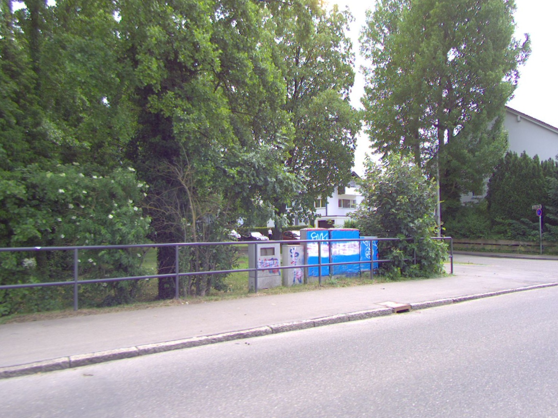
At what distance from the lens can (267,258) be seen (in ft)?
31.5

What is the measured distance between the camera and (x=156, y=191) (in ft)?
32.1

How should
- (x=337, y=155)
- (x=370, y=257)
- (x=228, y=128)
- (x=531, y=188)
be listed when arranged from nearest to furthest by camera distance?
1. (x=228, y=128)
2. (x=370, y=257)
3. (x=531, y=188)
4. (x=337, y=155)

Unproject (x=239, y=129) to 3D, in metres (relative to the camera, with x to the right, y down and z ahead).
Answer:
(-1.03, -1.93, 9.67)

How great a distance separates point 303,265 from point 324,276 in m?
0.66

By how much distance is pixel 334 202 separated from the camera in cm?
5515

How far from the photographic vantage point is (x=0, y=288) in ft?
22.6

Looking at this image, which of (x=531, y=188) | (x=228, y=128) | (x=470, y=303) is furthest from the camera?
(x=531, y=188)

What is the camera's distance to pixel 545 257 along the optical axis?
19.5 meters

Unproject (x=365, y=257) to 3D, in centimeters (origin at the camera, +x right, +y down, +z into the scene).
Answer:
(239, 130, 1090)

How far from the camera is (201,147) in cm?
868

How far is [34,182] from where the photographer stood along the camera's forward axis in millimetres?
7415

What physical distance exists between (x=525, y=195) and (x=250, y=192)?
71.1ft

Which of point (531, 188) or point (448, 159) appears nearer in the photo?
point (531, 188)

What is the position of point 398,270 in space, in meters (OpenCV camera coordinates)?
(3.55, 1.78, 11.70)

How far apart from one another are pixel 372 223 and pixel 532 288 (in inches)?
179

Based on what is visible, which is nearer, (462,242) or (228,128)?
(228,128)

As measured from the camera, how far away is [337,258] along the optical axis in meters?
10.3

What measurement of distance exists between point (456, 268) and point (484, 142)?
17.1m

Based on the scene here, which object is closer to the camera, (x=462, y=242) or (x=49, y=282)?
(x=49, y=282)

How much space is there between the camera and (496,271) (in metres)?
13.0

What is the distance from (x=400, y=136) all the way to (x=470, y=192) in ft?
27.0

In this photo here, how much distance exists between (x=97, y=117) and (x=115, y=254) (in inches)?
105
